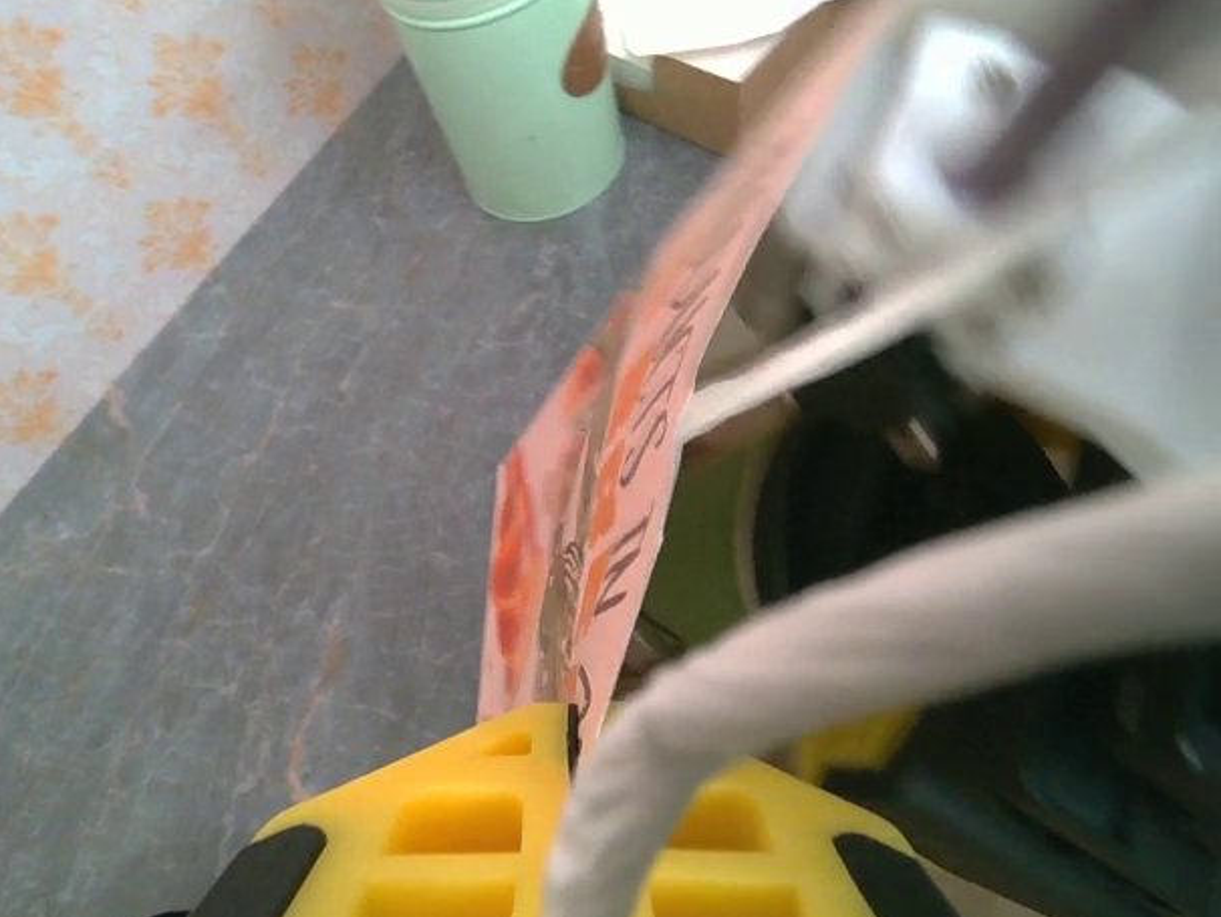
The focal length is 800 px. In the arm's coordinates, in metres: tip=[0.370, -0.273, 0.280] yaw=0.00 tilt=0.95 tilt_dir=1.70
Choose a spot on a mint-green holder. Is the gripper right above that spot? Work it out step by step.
Mint-green holder: pixel (538, 150)
Where the gripper would land: (702, 831)
Offset right in the picture ~ -0.059 m
Offset up in the picture ~ 0.342 m
Picture right, in the arm's axes = (cos(yaw), sin(yaw)) = (cos(0.00), sin(0.00)) = (1.000, 0.000)
Picture up, in the arm's axes = (-sin(yaw), cos(yaw)) = (0.000, 1.000)
Move = offset right * picture right + offset up * picture up = -0.059 * (1.000, 0.000) + 0.342 * (0.000, 1.000) = (-0.059, 0.342) m
Goal = tip + move = (0.370, -0.273) + (-0.059, 0.342) = (0.311, 0.069) m
Length of the move = sqrt((-0.059)**2 + 0.342**2) = 0.347 m
Lined up (within 0.02 m)? 0.347 >= 0.02, so no
